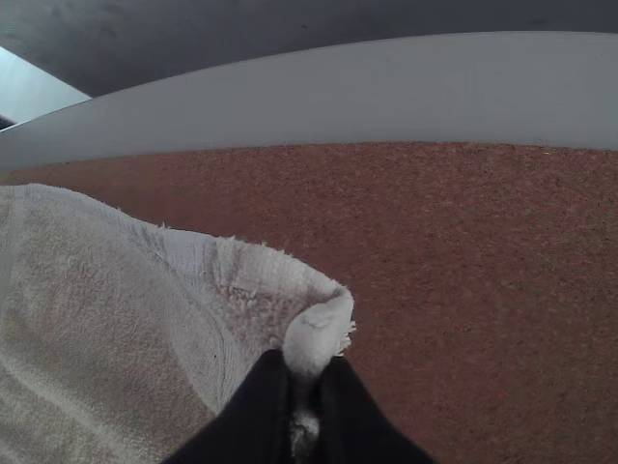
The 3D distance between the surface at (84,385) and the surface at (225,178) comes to 132 mm.
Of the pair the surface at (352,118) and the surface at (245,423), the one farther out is the surface at (352,118).
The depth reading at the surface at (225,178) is 241 mm.
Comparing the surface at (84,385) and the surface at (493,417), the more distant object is the surface at (84,385).
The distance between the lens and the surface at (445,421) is 165 mm.
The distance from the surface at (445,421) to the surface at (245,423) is 121 mm.
